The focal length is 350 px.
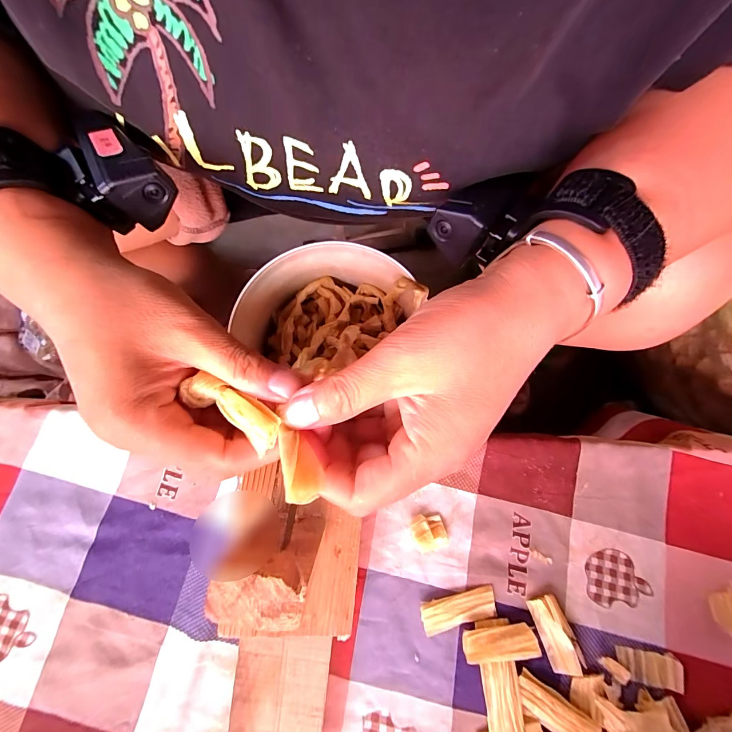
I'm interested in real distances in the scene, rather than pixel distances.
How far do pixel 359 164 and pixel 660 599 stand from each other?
38.6 centimetres

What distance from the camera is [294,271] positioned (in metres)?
0.49

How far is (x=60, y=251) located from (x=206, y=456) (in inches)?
4.40

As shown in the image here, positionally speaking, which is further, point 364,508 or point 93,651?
point 93,651

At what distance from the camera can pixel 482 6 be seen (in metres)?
0.14

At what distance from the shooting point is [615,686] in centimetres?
25.5

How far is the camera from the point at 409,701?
0.25 meters

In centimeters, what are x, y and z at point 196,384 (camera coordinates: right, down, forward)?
(-7.8, 0.9, 16.1)

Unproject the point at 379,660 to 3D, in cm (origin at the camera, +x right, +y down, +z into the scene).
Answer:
(1.0, 21.7, 25.7)

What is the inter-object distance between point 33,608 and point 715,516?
1.749 ft

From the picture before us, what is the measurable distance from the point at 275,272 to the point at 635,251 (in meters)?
0.41

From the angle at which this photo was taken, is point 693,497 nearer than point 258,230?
Yes

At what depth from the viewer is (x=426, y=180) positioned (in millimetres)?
204

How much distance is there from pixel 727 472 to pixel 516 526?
183mm

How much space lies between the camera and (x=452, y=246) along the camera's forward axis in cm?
19.4

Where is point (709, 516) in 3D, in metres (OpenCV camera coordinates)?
(0.279, 0.122, 0.283)

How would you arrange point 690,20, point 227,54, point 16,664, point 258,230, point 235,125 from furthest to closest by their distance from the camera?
point 258,230
point 16,664
point 235,125
point 227,54
point 690,20

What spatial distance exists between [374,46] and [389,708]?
398mm

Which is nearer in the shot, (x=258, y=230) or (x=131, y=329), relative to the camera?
(x=131, y=329)

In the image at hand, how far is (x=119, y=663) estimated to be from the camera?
251mm

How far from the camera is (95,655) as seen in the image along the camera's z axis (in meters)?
0.25

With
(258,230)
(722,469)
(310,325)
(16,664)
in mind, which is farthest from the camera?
(258,230)

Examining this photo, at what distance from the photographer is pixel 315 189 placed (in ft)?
0.75
